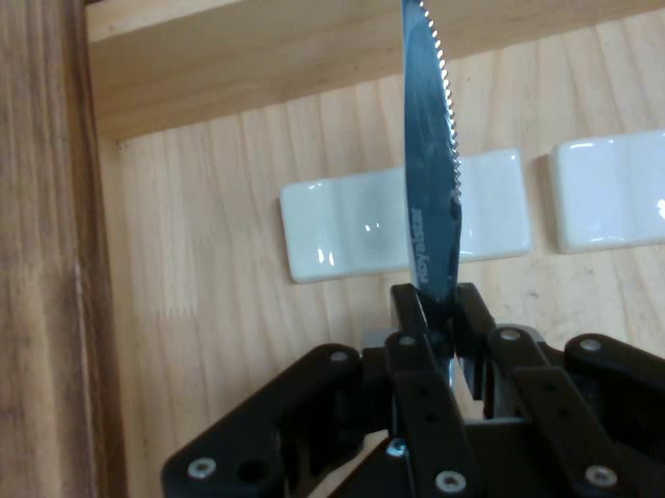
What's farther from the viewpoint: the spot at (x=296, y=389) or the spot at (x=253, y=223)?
spot at (x=253, y=223)

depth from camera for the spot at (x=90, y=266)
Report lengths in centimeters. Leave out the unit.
19.8

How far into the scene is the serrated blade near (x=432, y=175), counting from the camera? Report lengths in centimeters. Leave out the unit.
17.9

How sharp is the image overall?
Slightly soft and grainy

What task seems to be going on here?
Picking up or placing a knife

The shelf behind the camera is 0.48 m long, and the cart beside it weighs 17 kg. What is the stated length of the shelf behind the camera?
The shelf behind the camera is 0.48 m long.

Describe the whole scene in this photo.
A black gripper holds a shiny metal knife with a serrated edge, pointing away from the camera. Beneath it is a light wooden surface with raised wooden edges, where two glossy white rectangular pieces lie. A darker brown wooden surface runs along the left side.

